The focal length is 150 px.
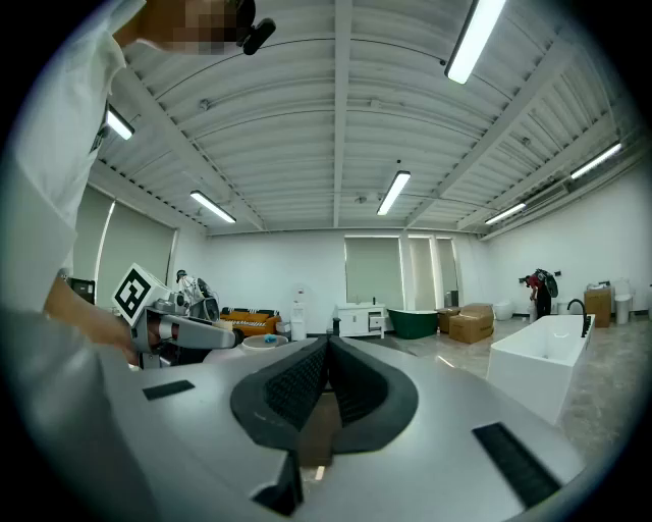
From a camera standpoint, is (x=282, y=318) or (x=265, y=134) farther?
(x=282, y=318)

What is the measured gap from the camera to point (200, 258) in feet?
11.972

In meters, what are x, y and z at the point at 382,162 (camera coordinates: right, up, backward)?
(0.791, 1.444, -1.971)

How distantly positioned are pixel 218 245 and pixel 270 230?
174.7 cm

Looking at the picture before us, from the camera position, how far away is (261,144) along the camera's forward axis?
1.595 metres

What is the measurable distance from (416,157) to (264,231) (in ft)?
12.648

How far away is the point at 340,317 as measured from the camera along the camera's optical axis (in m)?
3.121

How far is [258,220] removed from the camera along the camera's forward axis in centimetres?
349.6

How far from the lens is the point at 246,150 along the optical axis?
1646 millimetres

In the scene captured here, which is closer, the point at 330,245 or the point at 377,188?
the point at 377,188

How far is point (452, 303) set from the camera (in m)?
3.810

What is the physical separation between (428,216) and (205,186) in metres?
5.067

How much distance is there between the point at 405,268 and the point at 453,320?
1.739 meters

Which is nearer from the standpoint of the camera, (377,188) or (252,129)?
(252,129)

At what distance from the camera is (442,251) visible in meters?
4.065

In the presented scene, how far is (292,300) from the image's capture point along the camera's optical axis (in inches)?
137.21

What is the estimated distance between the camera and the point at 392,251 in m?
4.038

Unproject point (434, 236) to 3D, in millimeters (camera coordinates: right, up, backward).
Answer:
(3149, 730, -4022)

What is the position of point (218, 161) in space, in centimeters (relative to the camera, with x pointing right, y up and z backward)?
(-161.5, 144.8, -172.6)

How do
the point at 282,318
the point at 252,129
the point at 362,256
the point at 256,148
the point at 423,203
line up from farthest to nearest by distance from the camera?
the point at 362,256 > the point at 282,318 > the point at 423,203 > the point at 256,148 > the point at 252,129

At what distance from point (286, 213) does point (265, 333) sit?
8.920ft

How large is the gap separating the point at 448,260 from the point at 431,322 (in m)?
2.194

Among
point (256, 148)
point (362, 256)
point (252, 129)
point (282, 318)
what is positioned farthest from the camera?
point (362, 256)
